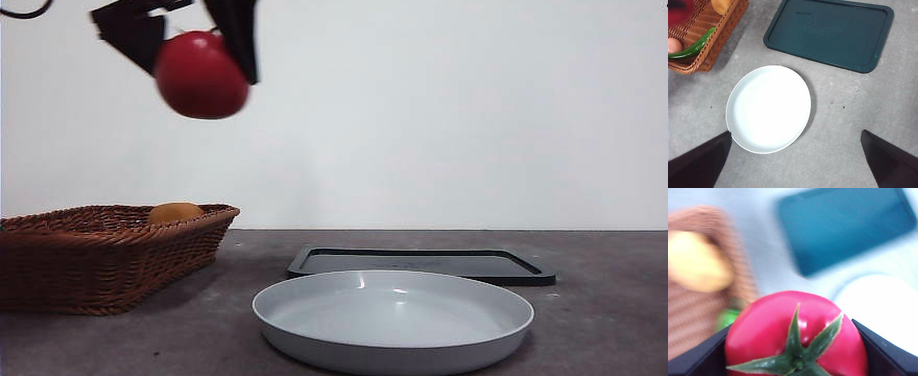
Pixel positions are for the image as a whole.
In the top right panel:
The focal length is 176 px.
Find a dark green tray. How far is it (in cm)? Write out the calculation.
Location: (829, 33)
Edges: (774, 14), (885, 42)
Span in the image = √((885 - 774)² + (42 - 14)²) = 114 px
Physical span ≈ 27.7 cm
Depth = focal length · physical span / span in the image = 176 · 27.7 / 114 = 42.8 cm
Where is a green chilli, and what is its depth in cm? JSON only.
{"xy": [692, 47], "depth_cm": 41.6}
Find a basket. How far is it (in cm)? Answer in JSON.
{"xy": [705, 35], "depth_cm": 42.1}
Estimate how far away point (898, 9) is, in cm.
38.4
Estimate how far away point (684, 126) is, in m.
0.424
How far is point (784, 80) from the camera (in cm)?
39.1
